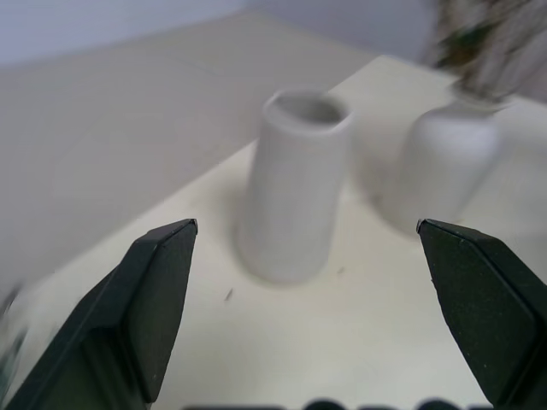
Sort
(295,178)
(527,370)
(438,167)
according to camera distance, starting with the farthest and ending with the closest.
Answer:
1. (438,167)
2. (295,178)
3. (527,370)

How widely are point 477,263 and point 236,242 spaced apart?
9.43 inches

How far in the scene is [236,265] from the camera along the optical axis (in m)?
0.284

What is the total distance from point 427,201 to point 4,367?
13.00 inches

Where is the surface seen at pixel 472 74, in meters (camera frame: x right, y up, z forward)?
(0.151, 0.101, 0.255)

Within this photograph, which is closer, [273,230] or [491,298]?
[491,298]

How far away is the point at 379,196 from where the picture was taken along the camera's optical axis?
0.362 metres

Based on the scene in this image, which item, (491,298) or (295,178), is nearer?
(491,298)

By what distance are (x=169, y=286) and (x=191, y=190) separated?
271mm

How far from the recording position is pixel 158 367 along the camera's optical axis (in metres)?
0.072

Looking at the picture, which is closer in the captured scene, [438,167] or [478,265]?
[478,265]

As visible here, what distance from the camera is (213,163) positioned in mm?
378

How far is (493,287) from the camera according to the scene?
0.226 feet

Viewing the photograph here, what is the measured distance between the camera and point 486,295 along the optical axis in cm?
7.1

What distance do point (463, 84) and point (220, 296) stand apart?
0.827 ft

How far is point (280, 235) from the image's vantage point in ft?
0.772

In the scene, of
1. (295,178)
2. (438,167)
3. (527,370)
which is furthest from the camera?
(438,167)

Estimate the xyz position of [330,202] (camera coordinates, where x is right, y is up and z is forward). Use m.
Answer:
(0.039, 0.003, 0.233)

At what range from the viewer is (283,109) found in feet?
0.708

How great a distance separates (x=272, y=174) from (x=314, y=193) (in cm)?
3.1

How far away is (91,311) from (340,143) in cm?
17.0

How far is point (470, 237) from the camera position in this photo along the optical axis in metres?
0.079

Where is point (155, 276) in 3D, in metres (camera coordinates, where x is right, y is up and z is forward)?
(-0.025, -0.015, 0.070)
